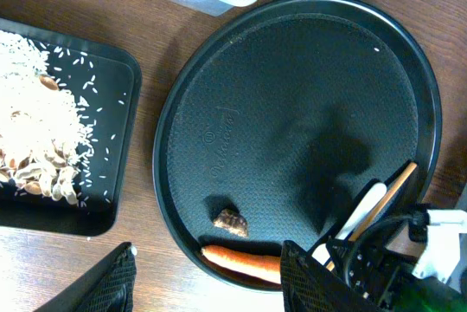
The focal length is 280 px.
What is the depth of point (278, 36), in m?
0.302
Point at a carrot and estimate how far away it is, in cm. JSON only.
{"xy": [259, 267], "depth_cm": 34.8}
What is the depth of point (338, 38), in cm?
31.6
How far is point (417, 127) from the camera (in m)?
0.366
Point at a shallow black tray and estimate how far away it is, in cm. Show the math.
Pixel: (300, 113)
Edges: (163, 215), (420, 49)
Size in the image = √((420 − 163)² + (215 − 49)²) = 306 px
Actual size ≈ 35.0 cm
Depth = focal length × actual size / size in the image = 280 × 35.0 / 306 = 32.0 cm
